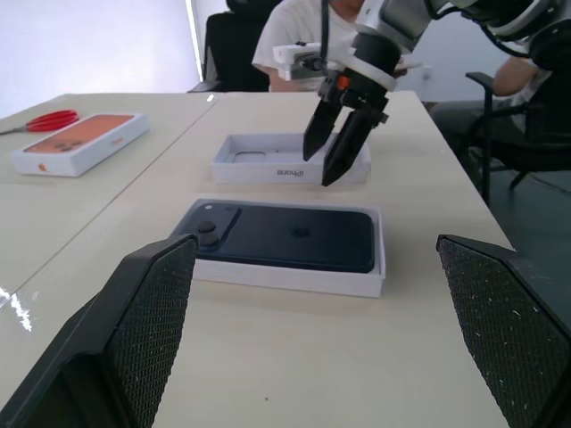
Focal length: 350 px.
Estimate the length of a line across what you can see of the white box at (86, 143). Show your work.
Actual size ≈ 18.8 cm
Edge pixels: (25, 173), (145, 116)
Size in pixels = sqrt((145 - 25)^2 + (173 - 116)^2) = 133 px
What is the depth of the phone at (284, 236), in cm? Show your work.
Actual size ≈ 16.5 cm
Edge pixels: (175, 227), (374, 244)
Size in pixels = sqrt((374 - 175)^2 + (244 - 227)^2) = 200 px
Distance = focal length * actual size / size in pixels = 350 * 16.5 / 200 = 28.9 cm
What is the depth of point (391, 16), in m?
0.289
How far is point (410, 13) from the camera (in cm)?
28.8
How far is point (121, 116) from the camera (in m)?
0.564
